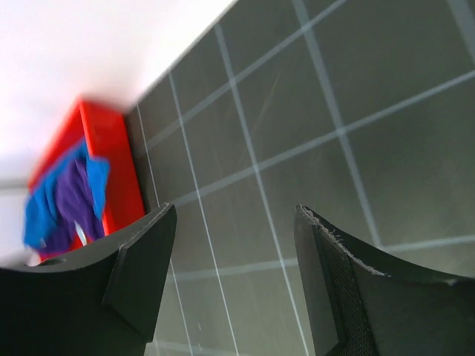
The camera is two hundred fifty-five millimetres above the floor.
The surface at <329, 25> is zero millimetres above the floor.
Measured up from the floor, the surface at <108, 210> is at seventy-one millimetres.
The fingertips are one hundred forty-eight millimetres off the floor.
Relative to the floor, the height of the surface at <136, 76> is twenty millimetres.
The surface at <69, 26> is one hundred thirty-three millimetres above the floor.
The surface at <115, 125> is twenty-four millimetres above the floor.
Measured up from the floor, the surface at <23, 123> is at one hundred thirty-six millimetres.
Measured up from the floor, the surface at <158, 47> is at twenty-four millimetres.
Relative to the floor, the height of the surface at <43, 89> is one hundred thirty millimetres.
